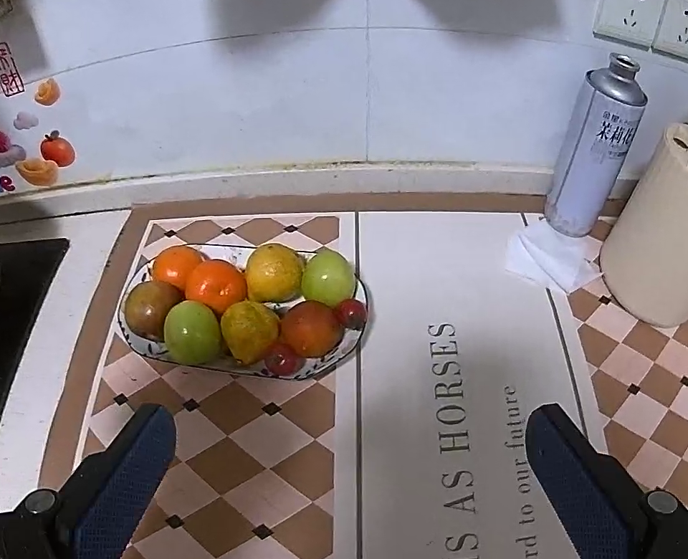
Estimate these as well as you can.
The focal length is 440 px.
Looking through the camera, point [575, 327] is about 46 cm away.
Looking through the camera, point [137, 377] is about 44 cm away.
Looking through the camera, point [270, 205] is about 59 cm away.
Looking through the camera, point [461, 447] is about 38 cm away.
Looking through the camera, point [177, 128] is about 52 cm away.
